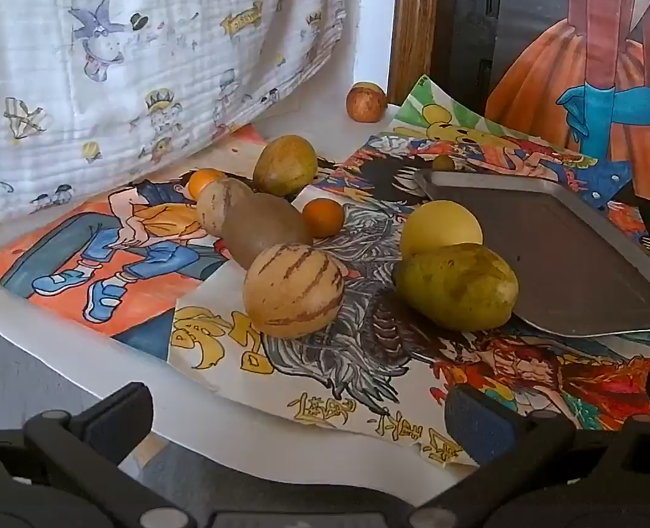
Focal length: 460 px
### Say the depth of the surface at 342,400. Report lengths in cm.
Roughly 20.2 centimeters

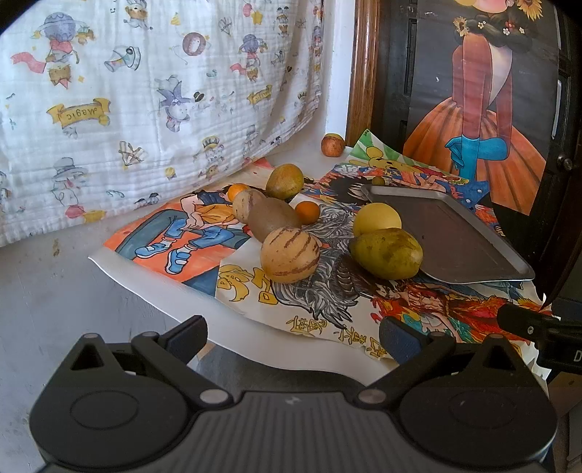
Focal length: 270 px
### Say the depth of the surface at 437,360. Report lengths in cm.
Roughly 7.8 centimeters

